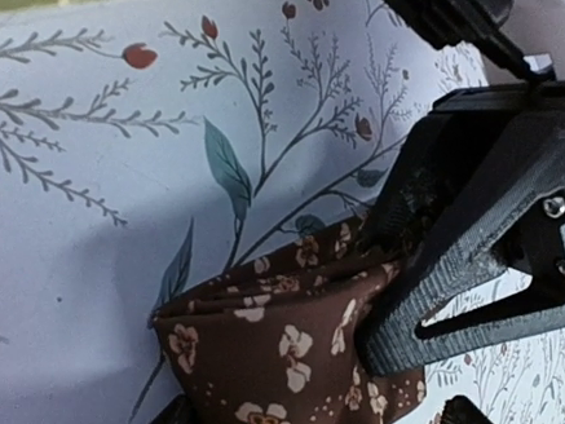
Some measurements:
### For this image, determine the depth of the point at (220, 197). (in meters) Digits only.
0.119

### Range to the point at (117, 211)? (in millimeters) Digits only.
98

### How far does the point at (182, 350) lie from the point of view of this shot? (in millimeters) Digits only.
89

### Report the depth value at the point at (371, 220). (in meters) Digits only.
0.132

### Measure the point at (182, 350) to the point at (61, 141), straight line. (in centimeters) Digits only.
5.3

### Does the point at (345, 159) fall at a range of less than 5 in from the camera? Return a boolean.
false

